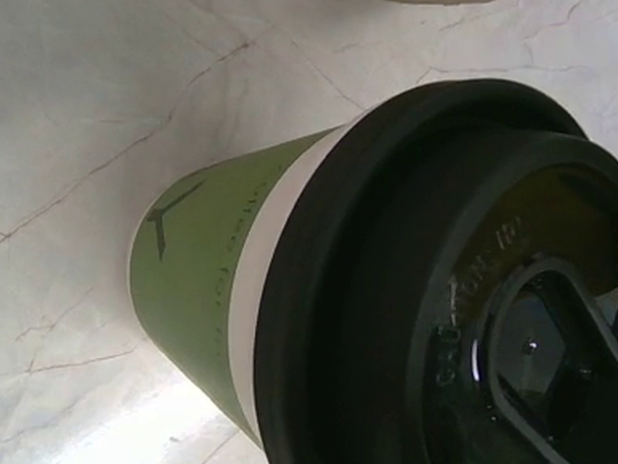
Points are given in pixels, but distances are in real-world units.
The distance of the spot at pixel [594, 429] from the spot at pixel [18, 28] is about 16.9 centimetres.
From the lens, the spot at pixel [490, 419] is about 9.7 centimetres away.
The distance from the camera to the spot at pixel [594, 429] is 11.5 centimetres.
